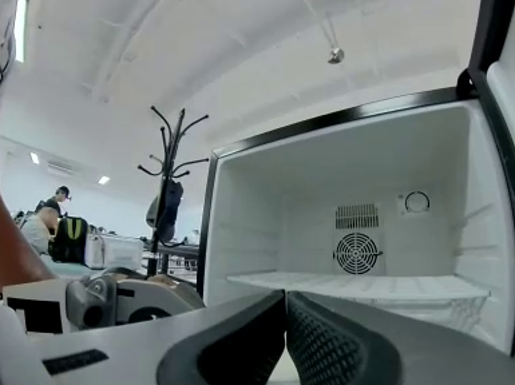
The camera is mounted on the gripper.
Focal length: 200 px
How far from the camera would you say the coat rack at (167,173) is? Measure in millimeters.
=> 940 millimeters.
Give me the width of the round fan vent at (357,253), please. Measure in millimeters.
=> 83 millimeters.
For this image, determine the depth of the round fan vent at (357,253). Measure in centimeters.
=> 37.9 centimeters.
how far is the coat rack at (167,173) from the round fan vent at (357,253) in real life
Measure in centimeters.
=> 95.1 centimeters.
